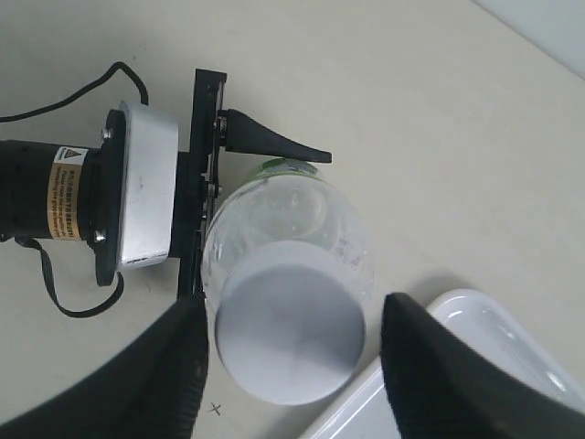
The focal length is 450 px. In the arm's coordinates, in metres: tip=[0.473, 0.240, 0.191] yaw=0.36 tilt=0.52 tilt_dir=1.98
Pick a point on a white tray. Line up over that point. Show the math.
White tray: pixel (360, 413)
Spot straight below the gripper: (297, 328)
Error right in the image ≈ 0.045 m
Error up in the image ≈ -0.077 m
Image right, in the arm's axes = (cos(yaw), sin(yaw)) = (cos(0.36), sin(0.36)) = (0.936, 0.352)
Image up, in the arm's axes = (-sin(yaw), cos(yaw)) = (-0.352, 0.936)
Move = error right × image right + error up × image up = 0.045 × (0.936, 0.352) + (-0.077) × (-0.352, 0.936) = (0.069, -0.056) m
Goal = tip + move = (0.473, 0.240) + (0.069, -0.056) = (0.542, 0.184) m
Distance to move = √(0.069² + (-0.056)²) = 0.089 m
Lined up before moving (within 0.02 m)? 0.089 ≥ 0.02, so no
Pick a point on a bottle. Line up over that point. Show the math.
Bottle: pixel (287, 267)
Spot straight below the gripper: (297, 328)
Error right in the image ≈ -0.004 m
Error up in the image ≈ 0.015 m
Image right, in the arm's axes = (cos(yaw), sin(yaw)) = (cos(0.36), sin(0.36)) = (0.936, 0.352)
Image up, in the arm's axes = (-sin(yaw), cos(yaw)) = (-0.352, 0.936)
Move = error right × image right + error up × image up = -0.004 × (0.936, 0.352) + 0.015 × (-0.352, 0.936) = (-0.009, 0.013) m
Goal = tip + move = (0.473, 0.240) + (-0.009, 0.013) = (0.464, 0.253) m
Distance to move = √((-0.009)² + 0.013²) = 0.016 m
Lined up before moving (within 0.02 m)? 0.016 < 0.02, so yes
